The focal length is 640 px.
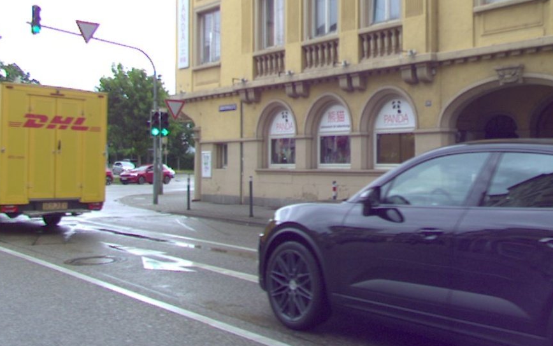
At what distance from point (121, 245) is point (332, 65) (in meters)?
8.19

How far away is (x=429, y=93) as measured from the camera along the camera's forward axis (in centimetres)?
1451

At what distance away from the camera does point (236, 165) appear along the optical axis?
20895 mm

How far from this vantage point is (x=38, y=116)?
12473mm

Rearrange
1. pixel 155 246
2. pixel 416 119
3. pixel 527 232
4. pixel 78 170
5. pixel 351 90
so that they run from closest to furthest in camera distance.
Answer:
pixel 527 232 → pixel 155 246 → pixel 78 170 → pixel 416 119 → pixel 351 90

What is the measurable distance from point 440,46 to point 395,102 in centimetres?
209

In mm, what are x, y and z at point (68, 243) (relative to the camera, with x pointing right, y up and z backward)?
(-3528, -1167, -11324)

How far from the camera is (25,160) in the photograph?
1232 cm

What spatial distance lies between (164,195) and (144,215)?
9.39 m

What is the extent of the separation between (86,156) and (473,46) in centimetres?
832

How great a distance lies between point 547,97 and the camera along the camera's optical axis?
14340 mm

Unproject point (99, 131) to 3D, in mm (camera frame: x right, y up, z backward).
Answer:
(-3557, 831, -13302)

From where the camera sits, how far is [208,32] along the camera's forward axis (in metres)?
23.1

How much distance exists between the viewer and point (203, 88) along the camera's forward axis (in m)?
22.4

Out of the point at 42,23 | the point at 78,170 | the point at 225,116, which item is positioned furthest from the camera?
the point at 225,116

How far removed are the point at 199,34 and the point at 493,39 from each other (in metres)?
12.3

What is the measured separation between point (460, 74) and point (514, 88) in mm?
2040

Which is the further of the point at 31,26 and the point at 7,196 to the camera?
the point at 31,26

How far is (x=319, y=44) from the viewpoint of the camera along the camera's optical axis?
684 inches

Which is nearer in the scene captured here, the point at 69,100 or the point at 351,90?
the point at 69,100

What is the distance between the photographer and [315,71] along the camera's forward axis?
17160 millimetres

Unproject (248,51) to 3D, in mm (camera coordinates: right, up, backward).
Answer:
(-839, 3668, -19777)

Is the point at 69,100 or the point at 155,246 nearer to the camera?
the point at 155,246
